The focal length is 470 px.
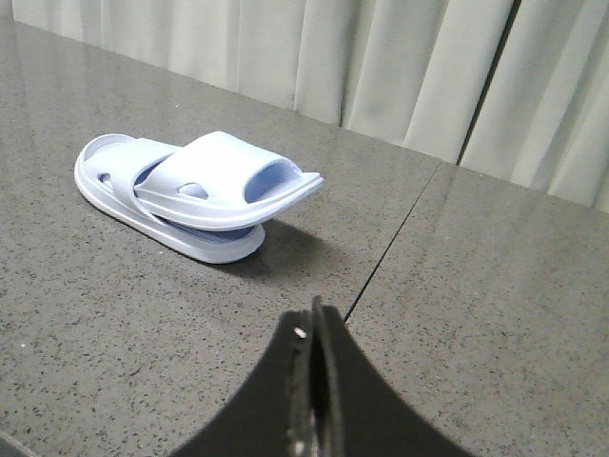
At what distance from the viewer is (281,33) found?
0.75 m

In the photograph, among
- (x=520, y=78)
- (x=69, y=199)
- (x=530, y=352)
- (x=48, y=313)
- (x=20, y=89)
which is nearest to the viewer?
(x=48, y=313)

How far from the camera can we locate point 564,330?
16.69 inches

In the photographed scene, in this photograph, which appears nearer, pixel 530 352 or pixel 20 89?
pixel 530 352

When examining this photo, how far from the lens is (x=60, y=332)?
33.2 cm

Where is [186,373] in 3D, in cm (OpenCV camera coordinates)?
(-7.8, 10.6, 31.9)

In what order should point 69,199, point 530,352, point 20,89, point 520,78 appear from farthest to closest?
point 20,89 → point 520,78 → point 69,199 → point 530,352

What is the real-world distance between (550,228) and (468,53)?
25.9cm

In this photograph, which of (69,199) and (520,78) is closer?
(69,199)

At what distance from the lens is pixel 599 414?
0.35 m

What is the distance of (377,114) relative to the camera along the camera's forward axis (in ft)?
2.46

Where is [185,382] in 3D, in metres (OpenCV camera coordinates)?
(-0.077, 0.109, 0.313)

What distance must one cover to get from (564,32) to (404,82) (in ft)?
0.70

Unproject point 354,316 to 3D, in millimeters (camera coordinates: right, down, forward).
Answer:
(44, 83, 394)

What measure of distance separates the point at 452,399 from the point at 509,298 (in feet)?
0.51

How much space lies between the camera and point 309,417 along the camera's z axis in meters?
0.10

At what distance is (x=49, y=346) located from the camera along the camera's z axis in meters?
0.32

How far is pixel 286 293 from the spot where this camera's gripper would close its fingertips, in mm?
290

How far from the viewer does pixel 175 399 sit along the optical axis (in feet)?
0.99

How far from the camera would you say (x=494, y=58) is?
646 millimetres

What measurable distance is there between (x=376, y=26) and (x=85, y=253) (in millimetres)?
508

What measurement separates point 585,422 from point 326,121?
22.17 inches

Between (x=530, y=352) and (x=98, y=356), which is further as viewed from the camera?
(x=530, y=352)

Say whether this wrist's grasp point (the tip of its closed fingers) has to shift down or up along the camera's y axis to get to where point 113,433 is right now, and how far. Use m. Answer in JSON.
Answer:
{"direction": "down", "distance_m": 0.094}

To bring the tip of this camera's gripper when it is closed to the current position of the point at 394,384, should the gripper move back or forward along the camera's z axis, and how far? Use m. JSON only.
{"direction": "forward", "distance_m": 0.224}

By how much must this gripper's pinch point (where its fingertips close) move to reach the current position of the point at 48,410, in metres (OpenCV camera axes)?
(-0.154, 0.083, 0.165)

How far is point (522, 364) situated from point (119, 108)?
23.98 inches
